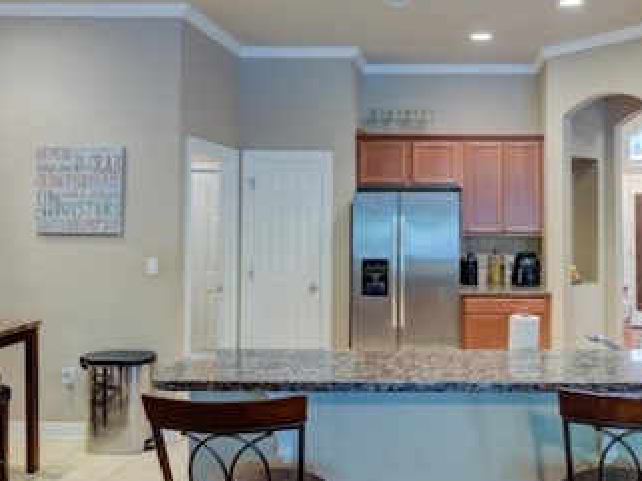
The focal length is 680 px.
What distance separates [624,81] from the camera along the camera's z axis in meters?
4.78

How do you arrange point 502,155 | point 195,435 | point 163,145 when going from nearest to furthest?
point 195,435, point 163,145, point 502,155

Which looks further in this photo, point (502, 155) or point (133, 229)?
point (502, 155)

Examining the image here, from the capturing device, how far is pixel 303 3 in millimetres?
4519

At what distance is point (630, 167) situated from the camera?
812cm

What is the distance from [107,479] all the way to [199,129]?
238 cm

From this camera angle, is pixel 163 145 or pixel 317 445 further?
pixel 163 145

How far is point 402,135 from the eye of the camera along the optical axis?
19.7 feet

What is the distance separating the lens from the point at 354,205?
221 inches

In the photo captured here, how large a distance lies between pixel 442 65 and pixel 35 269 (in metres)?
3.64

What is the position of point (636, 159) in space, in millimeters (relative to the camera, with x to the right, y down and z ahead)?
(4096, -1049, 8173)

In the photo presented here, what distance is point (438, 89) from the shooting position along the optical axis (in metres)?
6.16

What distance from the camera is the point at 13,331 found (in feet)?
13.4

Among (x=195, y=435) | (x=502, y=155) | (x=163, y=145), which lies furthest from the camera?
(x=502, y=155)

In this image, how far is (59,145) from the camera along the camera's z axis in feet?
16.1

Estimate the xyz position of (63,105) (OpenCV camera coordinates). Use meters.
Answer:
(-1.69, -0.92, 4.90)

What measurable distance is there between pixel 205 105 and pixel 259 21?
0.75m

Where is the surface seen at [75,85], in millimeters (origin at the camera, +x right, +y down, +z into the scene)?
(-1613, -1061, 4892)

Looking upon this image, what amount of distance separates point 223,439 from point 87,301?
2910mm

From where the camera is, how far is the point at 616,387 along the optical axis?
182cm

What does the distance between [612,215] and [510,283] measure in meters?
1.23

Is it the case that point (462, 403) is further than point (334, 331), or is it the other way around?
point (334, 331)

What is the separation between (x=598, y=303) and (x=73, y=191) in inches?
175
